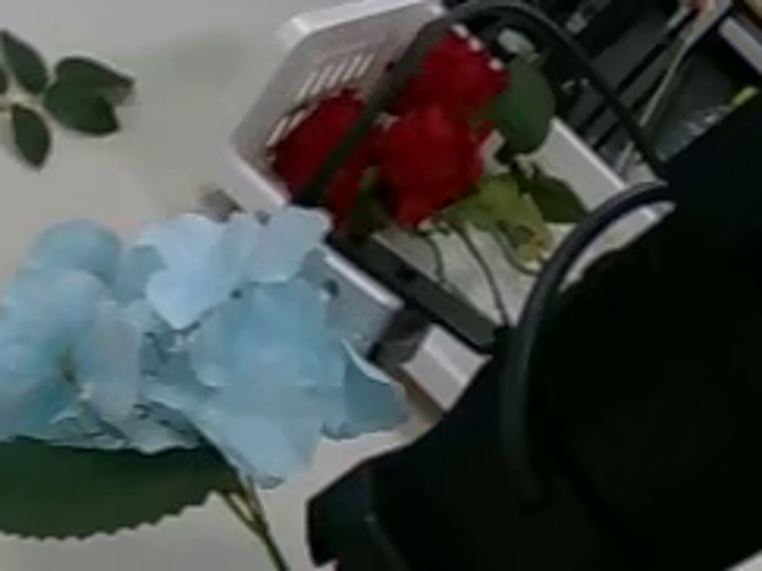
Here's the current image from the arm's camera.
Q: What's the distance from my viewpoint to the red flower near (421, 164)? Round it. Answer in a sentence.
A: From where the picture was taken, the red flower near (421, 164) is about 80 cm away.
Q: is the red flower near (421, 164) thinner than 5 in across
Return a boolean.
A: true
